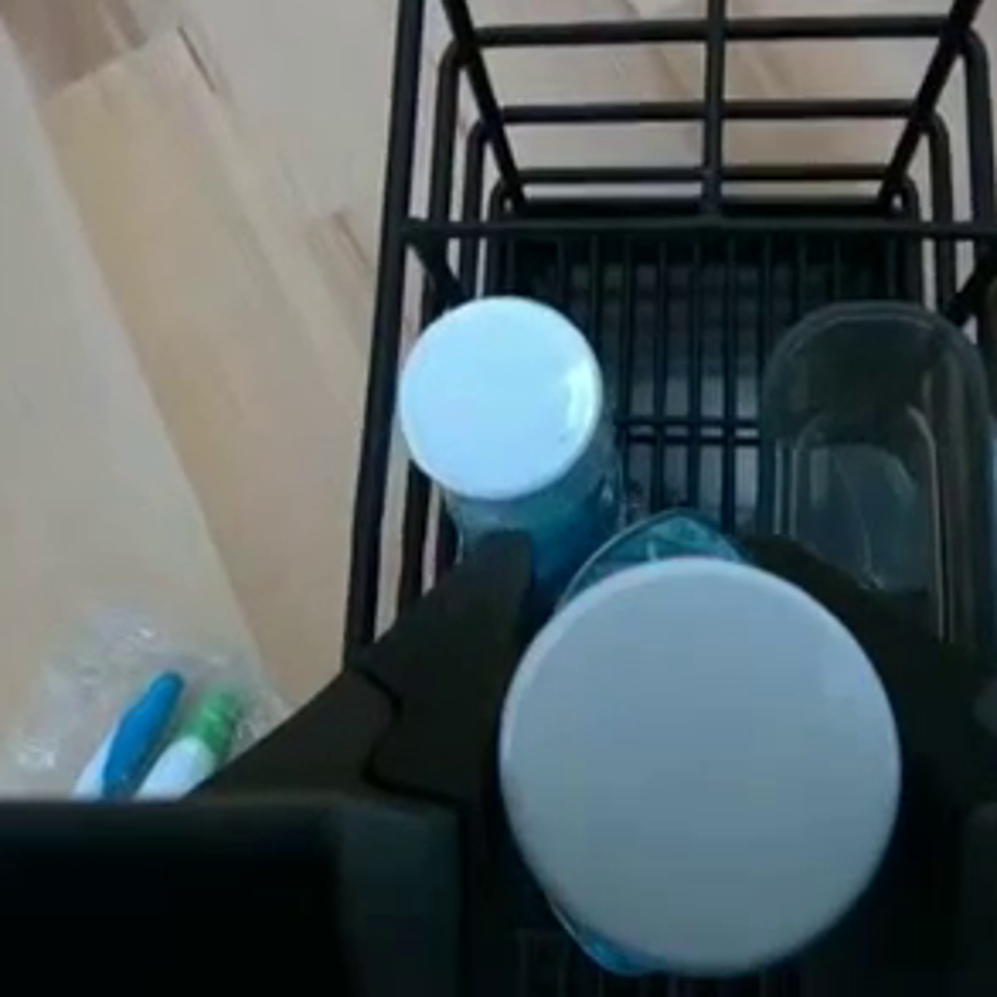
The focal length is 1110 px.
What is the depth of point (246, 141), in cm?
24.8
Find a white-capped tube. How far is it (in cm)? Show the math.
Location: (501, 403)
Opposite edges: (439, 488), (605, 395)
Apparent size = √((605 - 439)² + (488 - 395)²) = 190 px
True size ≈ 2.0 cm
Distance from the camera = focal length · true size / apparent size = 1110 · 2.0 / 190 = 11.7 cm
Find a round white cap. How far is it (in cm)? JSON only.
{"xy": [702, 726], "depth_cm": 6.6}
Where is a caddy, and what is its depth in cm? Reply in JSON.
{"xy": [709, 284], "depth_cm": 21.0}
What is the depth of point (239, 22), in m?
0.257
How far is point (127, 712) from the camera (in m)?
0.210
